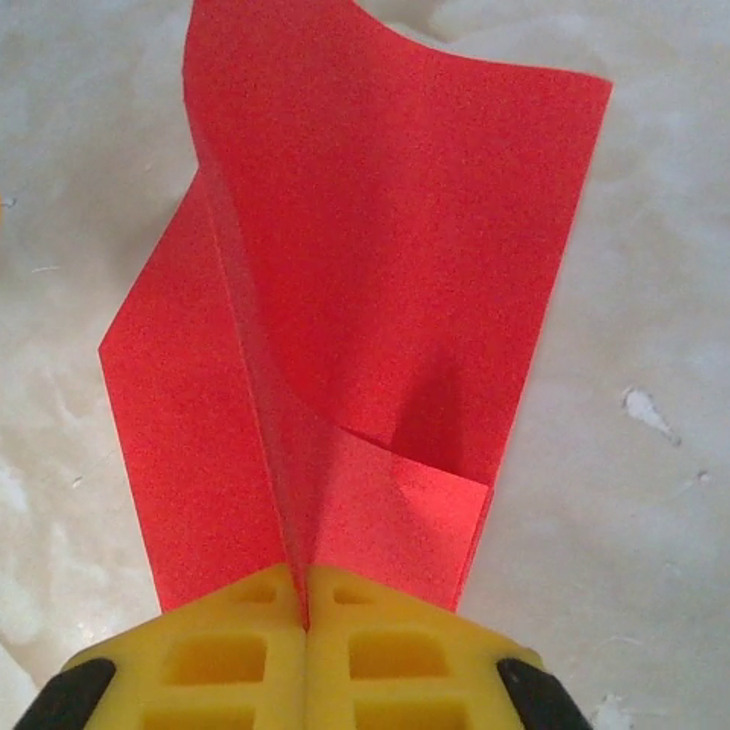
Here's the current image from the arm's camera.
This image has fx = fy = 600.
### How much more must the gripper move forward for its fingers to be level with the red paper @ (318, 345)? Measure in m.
It's 0.054 metres.

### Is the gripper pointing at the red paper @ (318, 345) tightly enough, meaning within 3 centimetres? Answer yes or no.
yes

